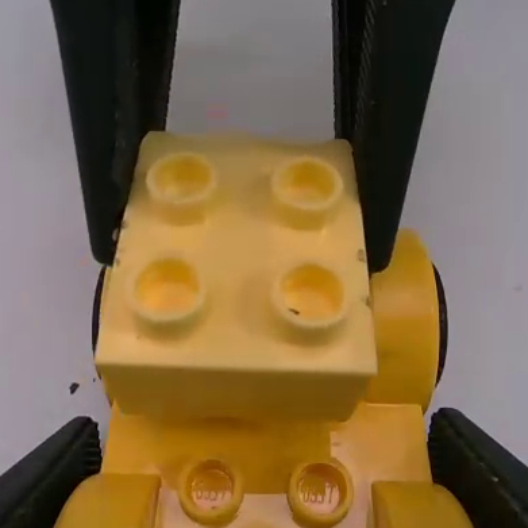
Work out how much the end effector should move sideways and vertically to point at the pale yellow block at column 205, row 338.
0.7 centimetres to the left, 3.4 centimetres up
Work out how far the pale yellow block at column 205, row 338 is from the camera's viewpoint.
6.5 centimetres
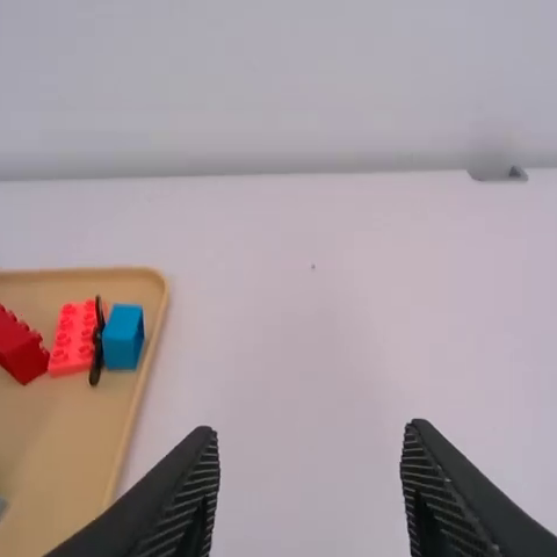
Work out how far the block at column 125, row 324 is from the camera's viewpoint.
29.5 centimetres
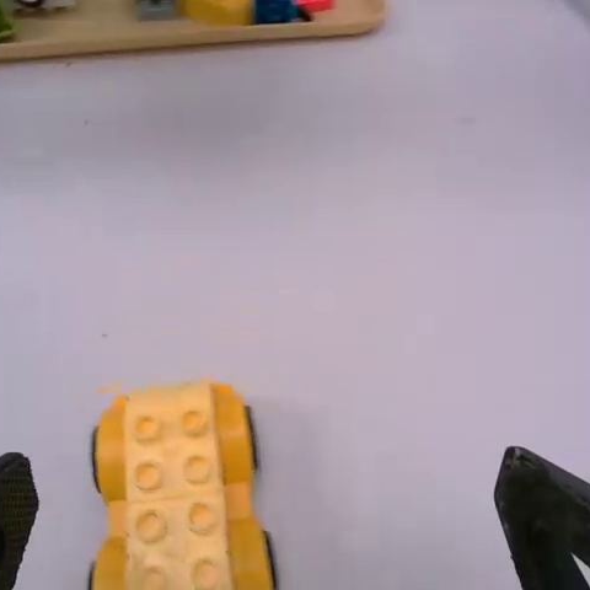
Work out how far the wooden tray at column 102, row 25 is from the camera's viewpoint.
39.2 centimetres
